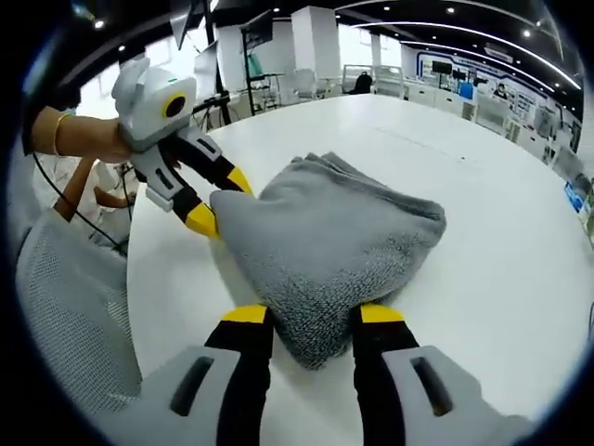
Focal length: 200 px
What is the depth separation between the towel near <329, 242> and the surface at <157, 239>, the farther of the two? 8.9 centimeters
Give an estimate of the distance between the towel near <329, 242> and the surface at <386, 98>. 100.9 centimeters
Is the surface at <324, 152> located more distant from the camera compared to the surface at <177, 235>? yes
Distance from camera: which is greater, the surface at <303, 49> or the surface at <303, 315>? the surface at <303, 49>
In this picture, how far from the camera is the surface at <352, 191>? 18.6 centimeters
